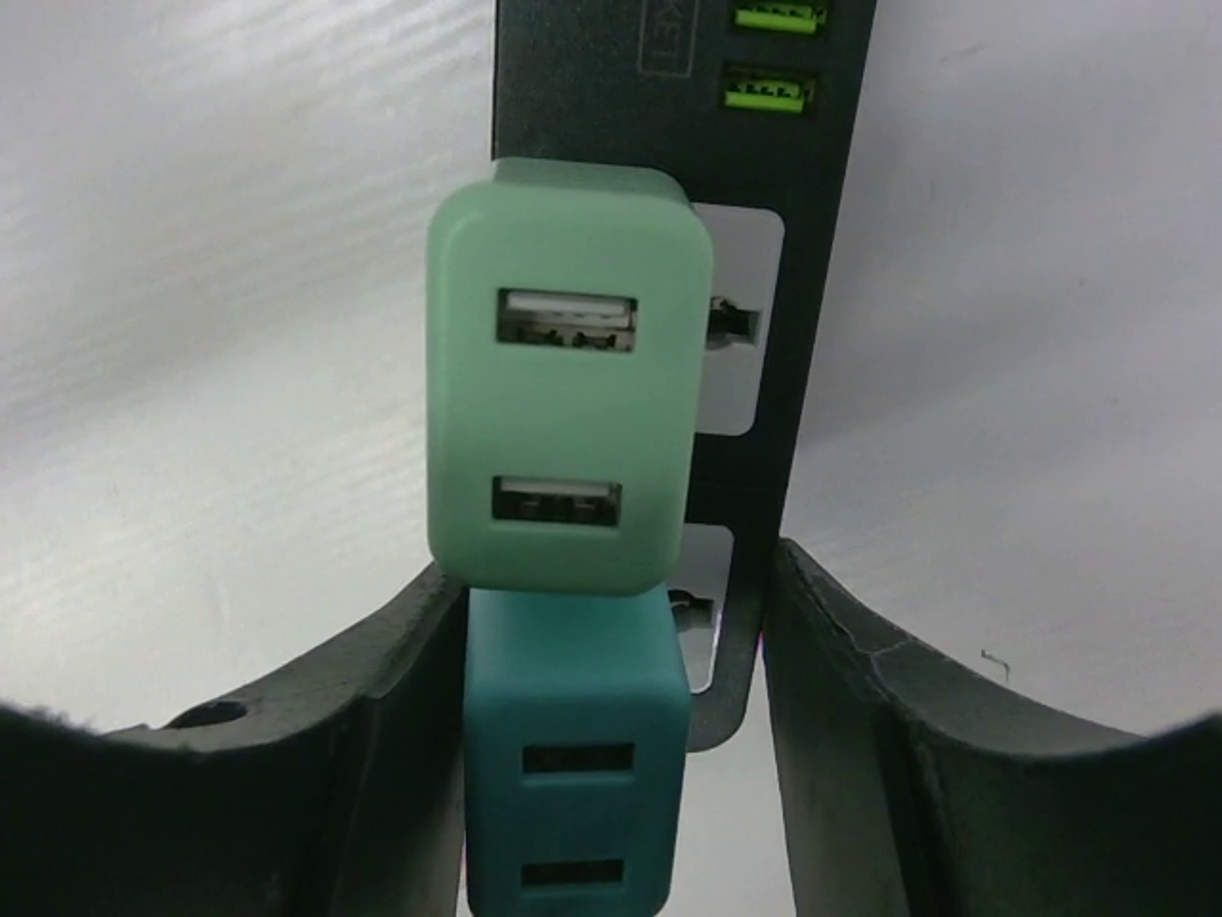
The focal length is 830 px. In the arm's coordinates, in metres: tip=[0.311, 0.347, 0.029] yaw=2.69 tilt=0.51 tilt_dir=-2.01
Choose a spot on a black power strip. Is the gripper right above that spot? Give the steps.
Black power strip: pixel (701, 90)
Spot straight below the gripper: (624, 554)
Offset right in the image ~ 0.011 m
Offset up in the image ~ 0.076 m
Image right, in the arm's axes = (cos(yaw), sin(yaw)) = (cos(2.69), sin(2.69)) = (-0.900, 0.436)
Image up, in the arm's axes = (-sin(yaw), cos(yaw)) = (-0.436, -0.900)
Move = offset right * image right + offset up * image up = 0.011 * (-0.900, 0.436) + 0.076 * (-0.436, -0.900) = (-0.043, -0.064) m
Goal = tip + move = (0.311, 0.347) + (-0.043, -0.064) = (0.268, 0.283) m
Distance to move = sqrt((-0.043)**2 + (-0.064)**2) = 0.077 m
Lined up (within 0.02 m)? 0.077 >= 0.02, so no
